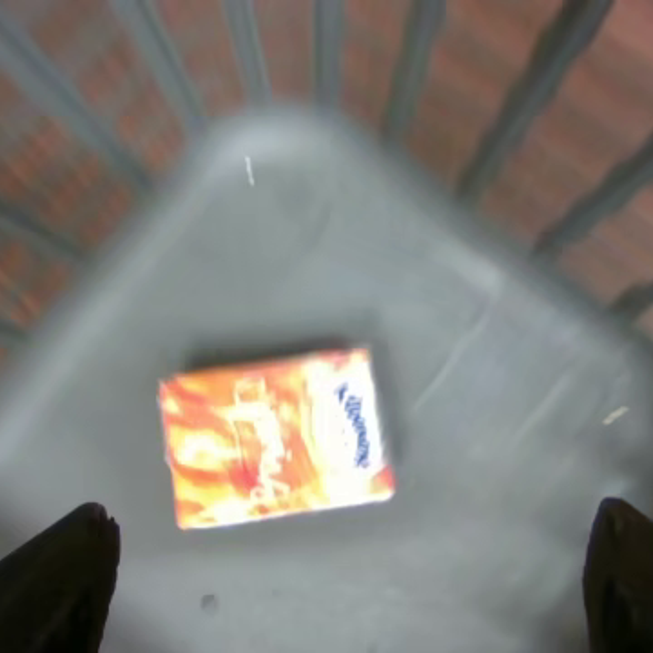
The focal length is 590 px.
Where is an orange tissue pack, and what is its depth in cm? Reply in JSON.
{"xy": [276, 450], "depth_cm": 21.3}
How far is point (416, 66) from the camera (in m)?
0.18
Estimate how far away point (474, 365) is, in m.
0.22
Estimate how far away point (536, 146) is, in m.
0.18
